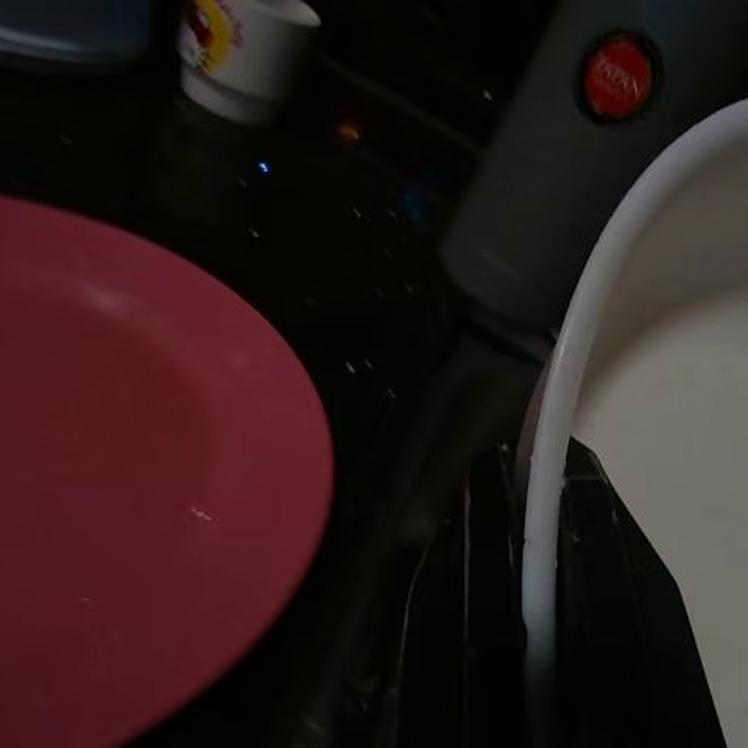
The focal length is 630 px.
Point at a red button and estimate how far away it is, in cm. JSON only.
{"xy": [617, 78], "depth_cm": 35.6}
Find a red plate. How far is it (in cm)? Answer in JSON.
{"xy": [153, 452], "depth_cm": 22.6}
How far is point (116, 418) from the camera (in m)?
0.230
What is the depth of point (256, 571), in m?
0.198
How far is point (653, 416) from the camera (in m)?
0.128
